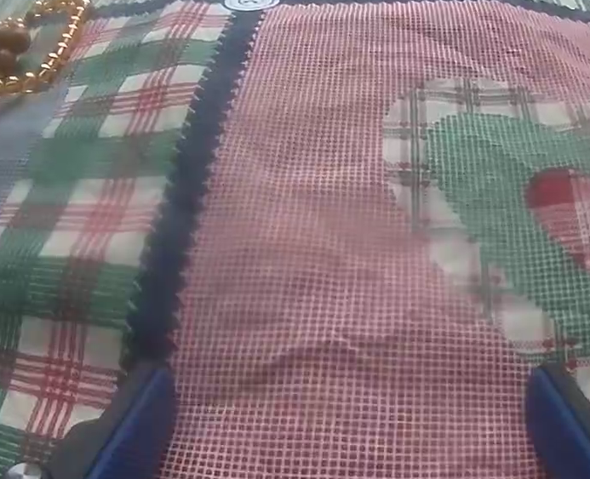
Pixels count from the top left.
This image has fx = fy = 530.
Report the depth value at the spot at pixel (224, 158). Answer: 15.3 centimeters
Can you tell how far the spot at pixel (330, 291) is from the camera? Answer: 12.7 centimeters
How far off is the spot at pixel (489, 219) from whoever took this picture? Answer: 13.5 centimeters
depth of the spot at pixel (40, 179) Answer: 15.8 centimeters
